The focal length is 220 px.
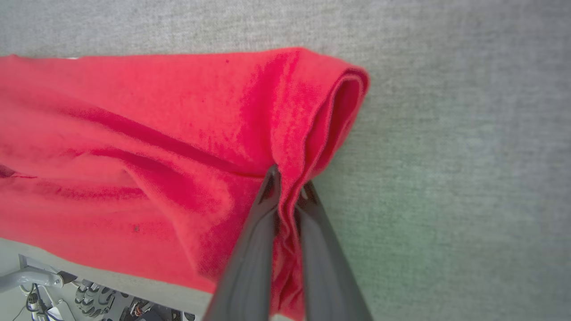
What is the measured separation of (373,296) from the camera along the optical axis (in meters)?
0.101

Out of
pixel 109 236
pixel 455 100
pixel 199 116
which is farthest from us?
pixel 109 236

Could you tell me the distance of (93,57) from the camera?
0.370ft

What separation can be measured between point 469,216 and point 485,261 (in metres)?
0.021

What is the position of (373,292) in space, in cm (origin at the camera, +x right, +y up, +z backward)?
(4.2, -6.3, -10.0)

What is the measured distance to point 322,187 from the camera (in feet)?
0.313

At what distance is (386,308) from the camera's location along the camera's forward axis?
101 millimetres

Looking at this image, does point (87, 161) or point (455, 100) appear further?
point (87, 161)

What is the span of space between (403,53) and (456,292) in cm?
10.2

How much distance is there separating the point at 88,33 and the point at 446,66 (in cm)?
17.5

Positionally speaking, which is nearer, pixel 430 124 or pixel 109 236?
pixel 430 124

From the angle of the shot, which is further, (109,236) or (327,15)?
(109,236)

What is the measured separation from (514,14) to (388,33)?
0.136 ft

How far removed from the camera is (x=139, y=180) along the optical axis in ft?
0.353

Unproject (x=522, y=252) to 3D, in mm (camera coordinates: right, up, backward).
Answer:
(94, -37, -80)

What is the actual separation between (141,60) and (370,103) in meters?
0.109

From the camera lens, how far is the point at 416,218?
8.8 centimetres

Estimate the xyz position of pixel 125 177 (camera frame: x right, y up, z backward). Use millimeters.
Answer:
(-85, -10, -115)

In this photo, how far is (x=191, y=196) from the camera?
10.7 centimetres

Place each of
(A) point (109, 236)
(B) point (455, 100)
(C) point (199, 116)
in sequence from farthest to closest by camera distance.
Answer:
1. (A) point (109, 236)
2. (C) point (199, 116)
3. (B) point (455, 100)

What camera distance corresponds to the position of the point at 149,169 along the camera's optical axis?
0.110 meters

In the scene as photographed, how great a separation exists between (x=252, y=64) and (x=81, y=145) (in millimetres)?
112

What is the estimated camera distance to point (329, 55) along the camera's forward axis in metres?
0.085
